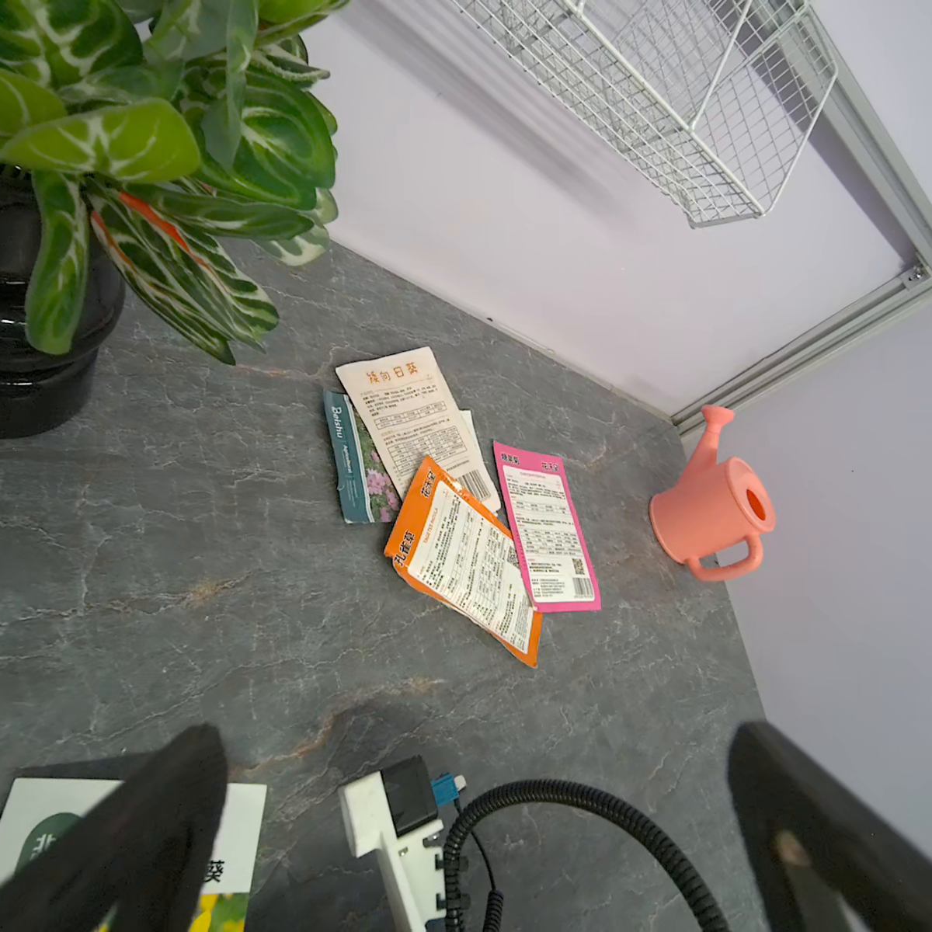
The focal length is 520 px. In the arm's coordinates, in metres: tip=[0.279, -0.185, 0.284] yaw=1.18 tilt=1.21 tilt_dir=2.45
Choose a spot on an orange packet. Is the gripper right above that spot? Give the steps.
Orange packet: pixel (452, 548)
Going straight down, the gripper lands at: (138, 832)
Error right in the image ~ 0.180 m
Error up in the image ~ 0.198 m
Image right, in the arm's axes = (cos(yaw), sin(yaw)) = (cos(1.18), sin(1.18)) = (0.381, 0.925)
Image up, in the arm's axes = (-sin(yaw), cos(yaw)) = (-0.925, 0.381)
Move = error right * image right + error up * image up = 0.180 * (0.381, 0.925) + 0.198 * (-0.925, 0.381) = (-0.115, 0.242) m
New position = tip + move = (0.279, -0.185) + (-0.115, 0.242) = (0.164, 0.057) m
Length of the move = sqrt((-0.115)**2 + 0.242**2) = 0.268 m
Lined up (within 0.02 m)? 0.268 >= 0.02, so no
